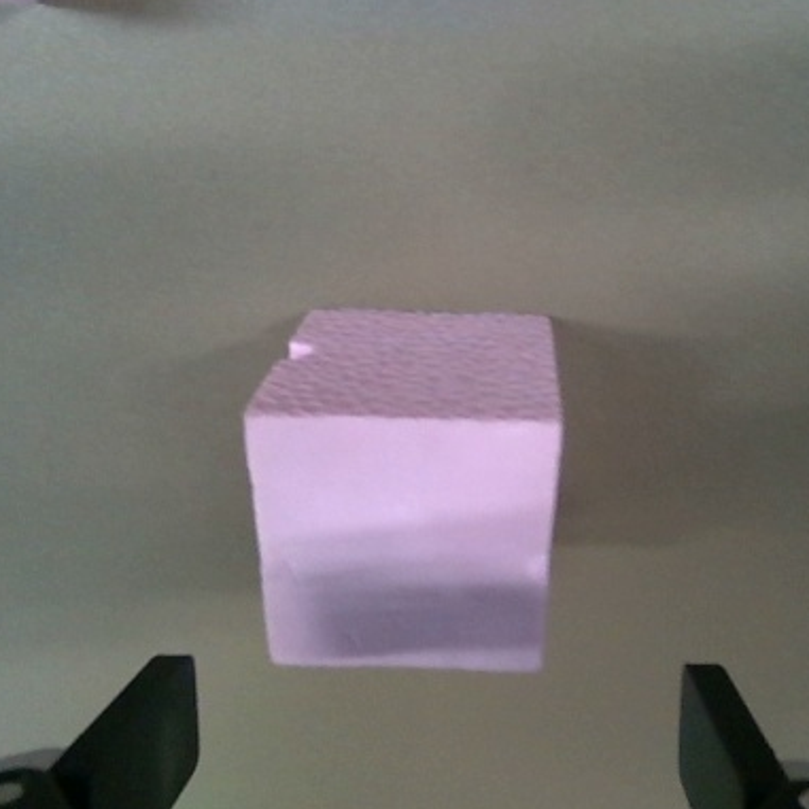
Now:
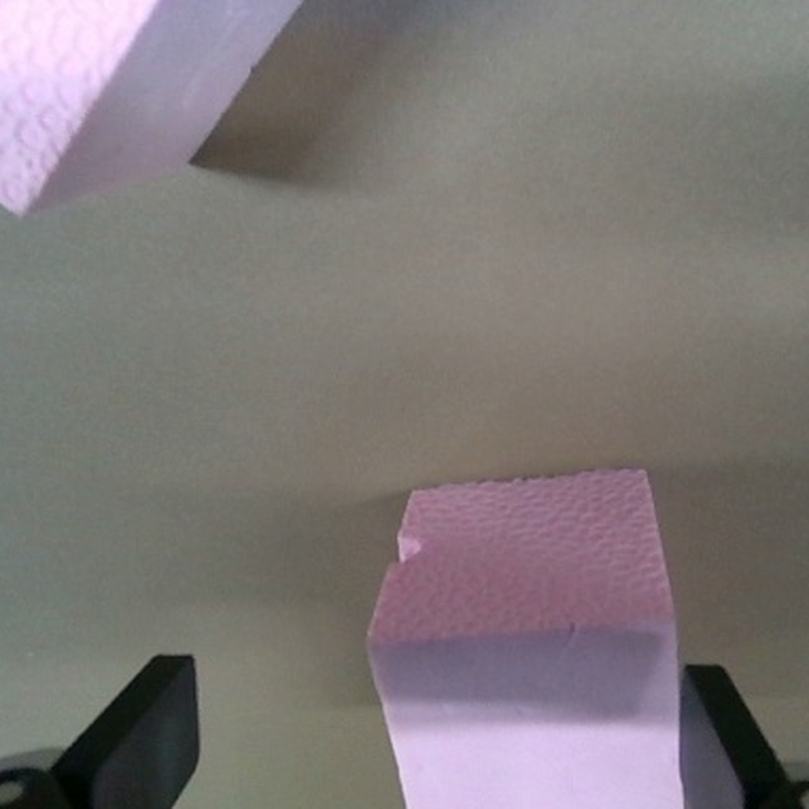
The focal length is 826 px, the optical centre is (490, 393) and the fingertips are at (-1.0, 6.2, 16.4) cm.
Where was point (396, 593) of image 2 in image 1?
[282, 381]
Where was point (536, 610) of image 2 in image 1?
[425, 408]
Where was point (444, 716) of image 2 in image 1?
[315, 506]
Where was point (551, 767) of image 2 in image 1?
[417, 570]
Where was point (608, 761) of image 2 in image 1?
[476, 569]
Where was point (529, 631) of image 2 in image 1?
[415, 424]
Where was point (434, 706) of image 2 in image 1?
[306, 492]
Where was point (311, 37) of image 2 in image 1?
out of view
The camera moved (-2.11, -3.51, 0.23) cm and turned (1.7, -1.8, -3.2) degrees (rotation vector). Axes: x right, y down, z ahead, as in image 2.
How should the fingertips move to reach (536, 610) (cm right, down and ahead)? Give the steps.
Match in image 1: (425, 408)
Lens distortion: small
With the camera's turn undone = (425, 408) rotated by (-1.7, 1.8, 3.2) degrees = (450, 430)
Shift in y = 430 - 610 = -180 px
Pixels from centre = 430 - 393 = 37 px
Depth = (focal length · move down - pixels from centre · move ahead) / shift = (826 · (-3.51) - 37 · 0.23) / (-180) = (-2899.26 - 8.51) / (-180) = -2907.77 / (-180) = 16.2 cm
Right of the camera = (x - centre x) · depth / focal length = (536 - 490) · 16.2 / 826 = 0.9 cm
Down from the camera = (y - centre y) · depth / focal length = (610 - 393) · 16.2 / 826 = 4.3 cm
From the fingertips = (right, down, depth) - fingertips = (0.9, 4.3, 16.2) - (-1.0, 6.2, 16.4) = (1.9, -1.9, -0.2) cm
Between the fingers? no
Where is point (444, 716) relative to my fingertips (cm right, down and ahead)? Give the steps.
Match in image 1: (315, 506)
Lens distortion: small
With the camera's turn undone = (315, 506) rotated by (-1.7, 1.8, 3.2) degrees = (335, 521)
Shift in y = 521 - 716 = -195 px
Pixels from centre = 521 - 393 = 128 px
Depth = (focal length · move down - pixels from centre · move ahead) / shift = (826 · (-3.51) - 128 · 0.23) / (-195) = (-2899.26 - 29.44) / (-195) = -2928.7 / (-195) = 15.0 cm
Right of the camera = (x - centre x) · depth / focal length = (444 - 490) · 15.0 / 826 = -0.8 cm
Down from the camera = (y - centre y) · depth / focal length = (716 - 393) · 15.0 / 826 = 5.9 cm
From the fingertips = (right, down, depth) - fingertips = (-0.8, 5.9, 15.0) - (-1.0, 6.2, 16.4) = (0.2, -0.3, -1.4) cm
Between the fingers? yes
